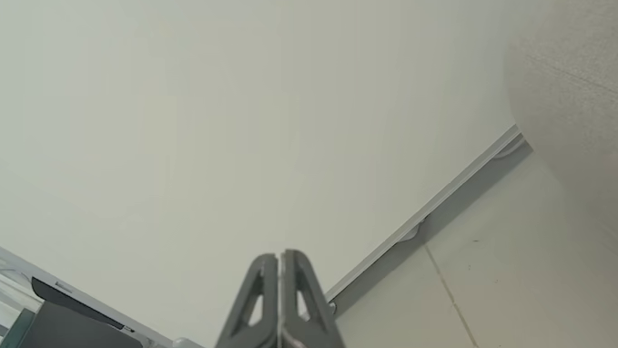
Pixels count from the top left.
Is the point at (614, 323) further away from the camera than the point at (339, 156)? Return a boolean.

False

Range to the point at (339, 23)?

Approx. 0.647m

At what distance from the camera does the point at (428, 154) appear?

Approx. 0.754m

Checking: how far is the point at (157, 271) from my camera right now?

Approx. 0.782m

Give me the depth of the point at (106, 164).

Approx. 0.686m

